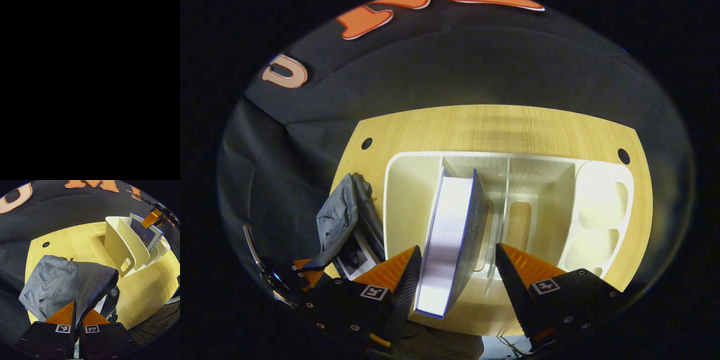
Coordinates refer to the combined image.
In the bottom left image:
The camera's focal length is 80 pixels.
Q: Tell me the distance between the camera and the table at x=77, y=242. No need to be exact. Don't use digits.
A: forty-four centimetres
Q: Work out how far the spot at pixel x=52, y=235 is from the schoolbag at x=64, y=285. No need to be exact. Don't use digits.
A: forty-three centimetres
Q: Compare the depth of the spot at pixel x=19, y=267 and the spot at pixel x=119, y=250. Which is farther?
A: the spot at pixel x=19, y=267
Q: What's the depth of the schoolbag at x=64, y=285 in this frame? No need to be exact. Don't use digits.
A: twenty-nine centimetres
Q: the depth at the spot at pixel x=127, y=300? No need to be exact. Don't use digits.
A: thirty centimetres
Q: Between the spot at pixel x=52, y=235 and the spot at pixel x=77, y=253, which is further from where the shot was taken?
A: the spot at pixel x=52, y=235
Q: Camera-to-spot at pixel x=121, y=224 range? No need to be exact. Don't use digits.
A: thirty centimetres
